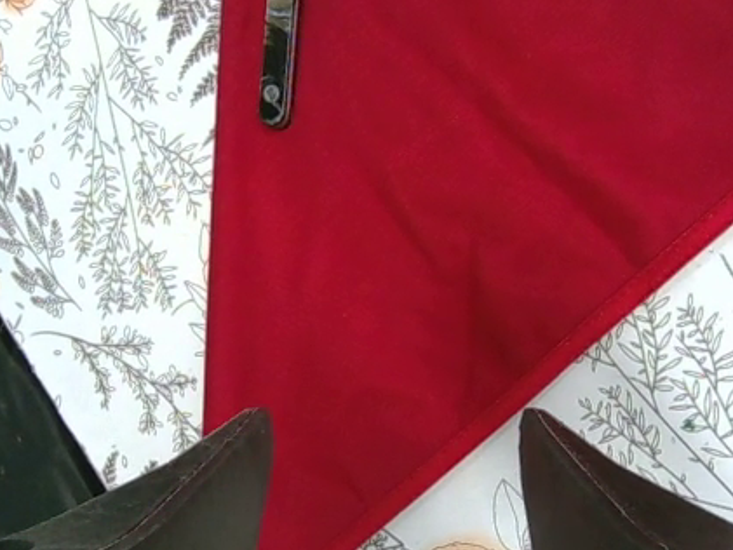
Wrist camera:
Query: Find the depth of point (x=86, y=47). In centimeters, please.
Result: About 31.0cm
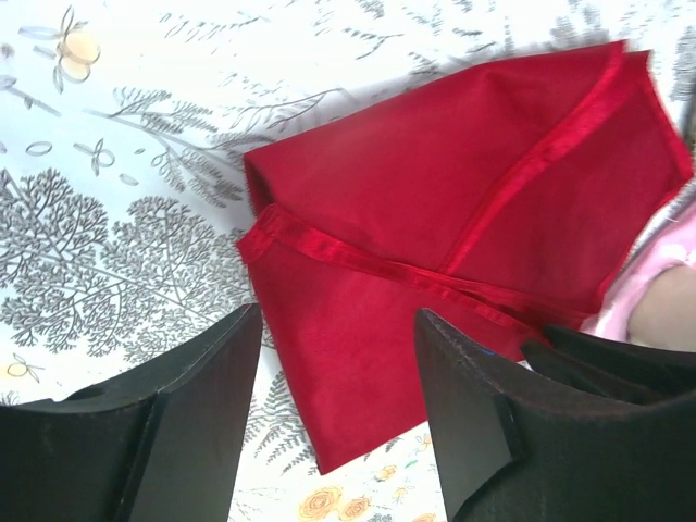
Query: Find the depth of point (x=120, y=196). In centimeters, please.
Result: About 16.3cm
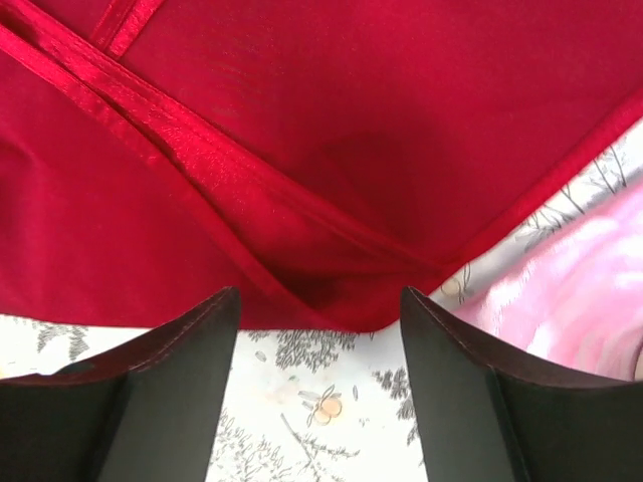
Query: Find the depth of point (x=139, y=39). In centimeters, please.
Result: About 15.7cm
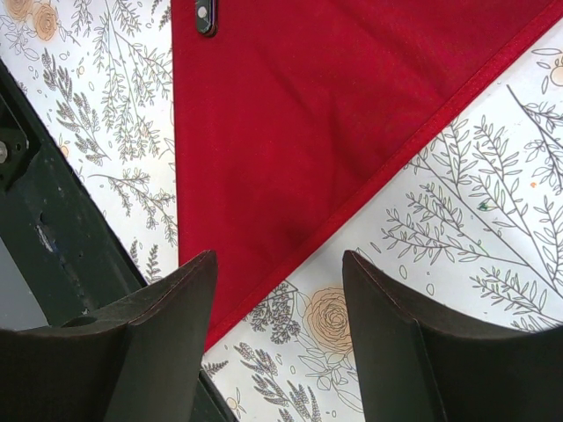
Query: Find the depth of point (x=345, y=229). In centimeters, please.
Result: About 19.1cm
